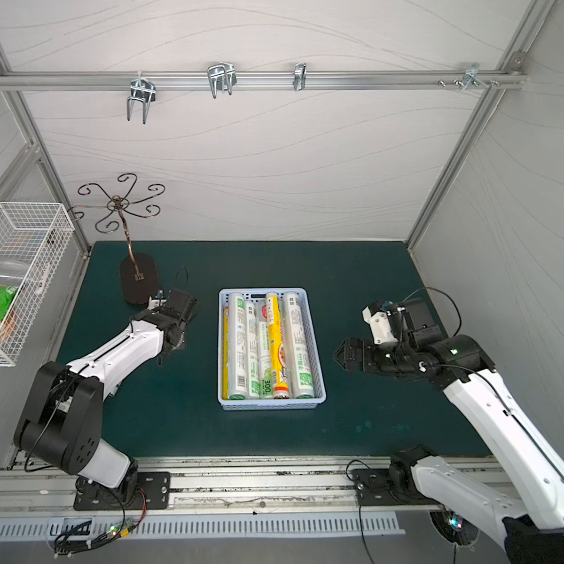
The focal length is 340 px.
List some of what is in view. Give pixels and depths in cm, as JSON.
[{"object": "yellow wrap roll right of group", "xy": [225, 309], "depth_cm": 101.9}, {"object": "white green grape wrap roll", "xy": [253, 311], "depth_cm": 100.8}]
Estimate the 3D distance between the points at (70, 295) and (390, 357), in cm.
99.0
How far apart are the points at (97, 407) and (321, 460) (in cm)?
59.9
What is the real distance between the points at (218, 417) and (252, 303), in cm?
33.2
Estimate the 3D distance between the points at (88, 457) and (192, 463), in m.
0.41
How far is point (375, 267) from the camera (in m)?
1.17
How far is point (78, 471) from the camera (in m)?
0.45
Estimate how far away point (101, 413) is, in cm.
46.2
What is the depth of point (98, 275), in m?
1.14
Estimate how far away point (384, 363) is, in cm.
64.0
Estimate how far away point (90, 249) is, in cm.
124.2
